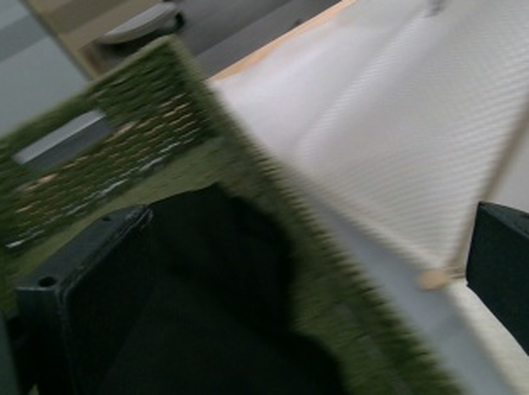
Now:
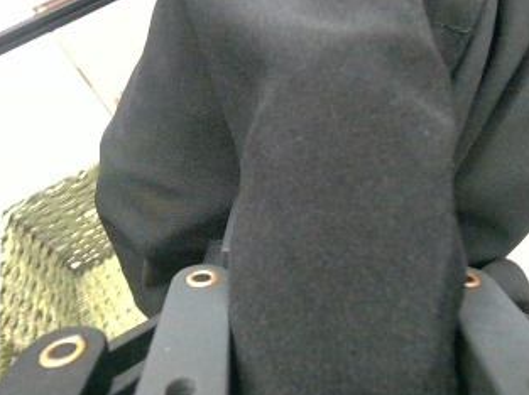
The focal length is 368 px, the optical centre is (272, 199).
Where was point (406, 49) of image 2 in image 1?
moved
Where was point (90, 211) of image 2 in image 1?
[20, 186]
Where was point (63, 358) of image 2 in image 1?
on the gripper
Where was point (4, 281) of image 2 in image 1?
out of view
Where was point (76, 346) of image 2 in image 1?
on the gripper
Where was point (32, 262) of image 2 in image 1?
out of view
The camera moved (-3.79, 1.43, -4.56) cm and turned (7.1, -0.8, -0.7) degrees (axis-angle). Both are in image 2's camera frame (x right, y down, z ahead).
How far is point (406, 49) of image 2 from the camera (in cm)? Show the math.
In image 1: it moved, so can't triangulate
Depth by eye ~ 6.7 cm
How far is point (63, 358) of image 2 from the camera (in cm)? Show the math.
In image 1: it moves with the camera, so can't triangulate
Depth by eye ~ 6.2 cm
